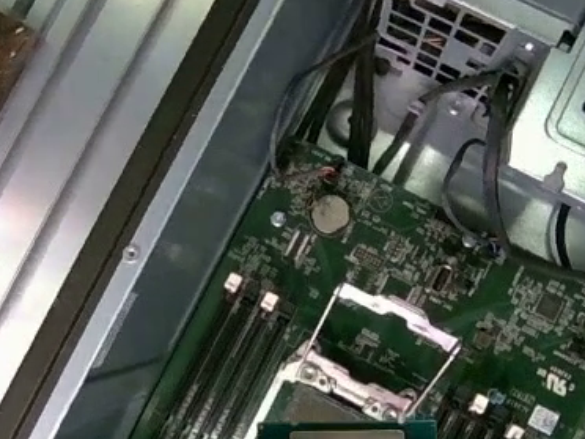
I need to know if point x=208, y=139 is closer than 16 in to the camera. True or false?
true

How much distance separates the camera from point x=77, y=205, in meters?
0.365 m

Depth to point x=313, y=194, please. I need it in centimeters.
33.0 cm

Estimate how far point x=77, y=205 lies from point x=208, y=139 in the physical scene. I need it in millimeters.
207 mm

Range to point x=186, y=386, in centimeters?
32.0 cm

